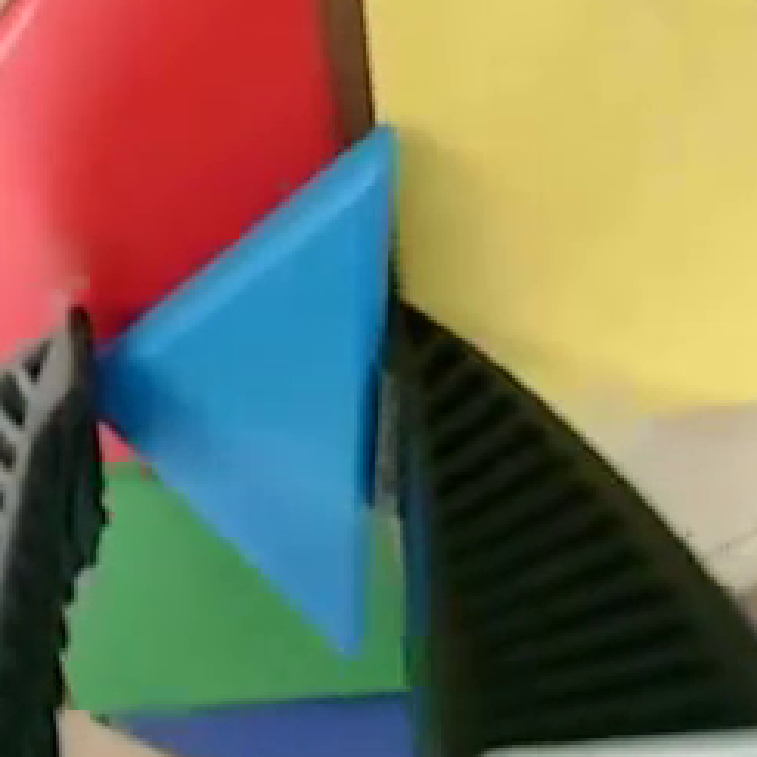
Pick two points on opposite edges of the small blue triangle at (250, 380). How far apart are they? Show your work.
Actual span ≈ 2.4 cm
Edges: (102, 371), (375, 389)
Apparent span = √((375 − 102)² + (389 − 371)²) = 274 px
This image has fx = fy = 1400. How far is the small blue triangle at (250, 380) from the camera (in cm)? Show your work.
Depth = focal length × actual span ÷ apparent span = 1400 × 2.4 ÷ 274 = 12.3 cm
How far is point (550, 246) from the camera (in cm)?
12.4
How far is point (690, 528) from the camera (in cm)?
14.9
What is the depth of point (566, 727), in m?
0.082
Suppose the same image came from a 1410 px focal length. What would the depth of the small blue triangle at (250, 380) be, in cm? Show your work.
Depth = focal length × actual span ÷ apparent span = 1410 × 2.4 ÷ 274 = 12.4 cm
